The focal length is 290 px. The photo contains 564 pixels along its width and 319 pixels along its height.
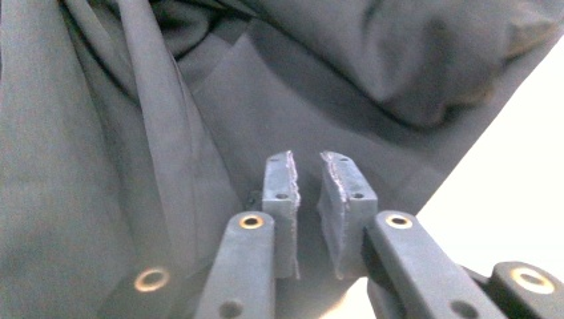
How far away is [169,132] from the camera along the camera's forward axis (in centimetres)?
14.8

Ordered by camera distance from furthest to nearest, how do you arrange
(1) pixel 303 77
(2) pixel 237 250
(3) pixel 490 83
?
(1) pixel 303 77 → (3) pixel 490 83 → (2) pixel 237 250

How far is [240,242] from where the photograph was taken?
0.210ft

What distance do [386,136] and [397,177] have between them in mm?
26

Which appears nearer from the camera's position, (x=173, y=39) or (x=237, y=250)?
(x=237, y=250)

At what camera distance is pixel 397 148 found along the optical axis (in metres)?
0.147

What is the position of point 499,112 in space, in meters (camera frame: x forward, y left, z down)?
(0.125, -0.095, -0.020)

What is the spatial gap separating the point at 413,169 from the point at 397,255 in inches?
3.43

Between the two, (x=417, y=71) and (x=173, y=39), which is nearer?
(x=417, y=71)

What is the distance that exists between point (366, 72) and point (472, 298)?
109 millimetres

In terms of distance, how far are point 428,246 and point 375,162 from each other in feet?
0.288

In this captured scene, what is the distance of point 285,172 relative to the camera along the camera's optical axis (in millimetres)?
93

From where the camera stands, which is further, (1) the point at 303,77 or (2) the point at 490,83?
(1) the point at 303,77

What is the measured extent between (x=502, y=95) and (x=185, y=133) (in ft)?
0.508

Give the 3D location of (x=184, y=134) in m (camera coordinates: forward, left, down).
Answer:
(0.156, 0.052, -0.013)

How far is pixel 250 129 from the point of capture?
0.557 ft

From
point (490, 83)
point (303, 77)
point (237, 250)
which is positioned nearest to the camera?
point (237, 250)

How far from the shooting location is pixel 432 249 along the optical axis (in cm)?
6.2

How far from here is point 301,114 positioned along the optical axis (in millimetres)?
167

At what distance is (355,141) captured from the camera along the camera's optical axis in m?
0.158

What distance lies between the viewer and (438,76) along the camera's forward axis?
0.123 meters

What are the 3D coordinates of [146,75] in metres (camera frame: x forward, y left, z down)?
(0.150, 0.070, -0.044)
